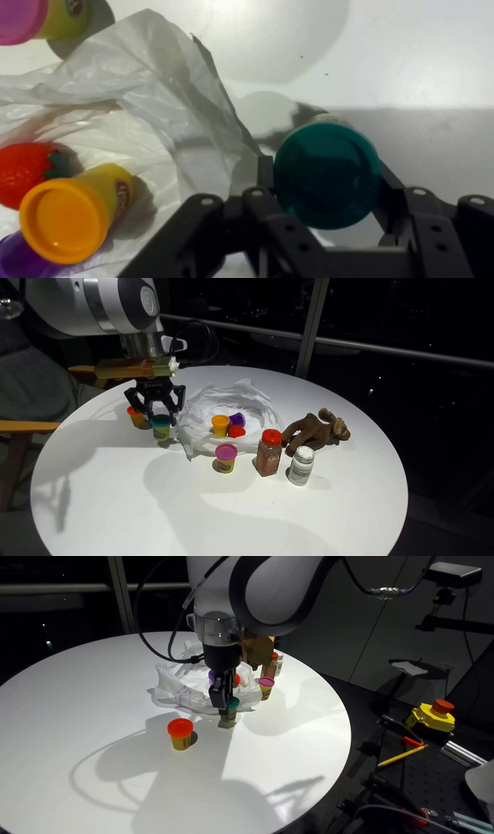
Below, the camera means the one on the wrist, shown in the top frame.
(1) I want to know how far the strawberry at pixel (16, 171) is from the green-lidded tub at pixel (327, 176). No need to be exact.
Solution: 8 inches.
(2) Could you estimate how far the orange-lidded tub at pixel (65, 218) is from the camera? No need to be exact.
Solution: 8 inches.
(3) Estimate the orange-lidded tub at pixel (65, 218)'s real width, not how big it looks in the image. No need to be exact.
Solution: 2 inches.
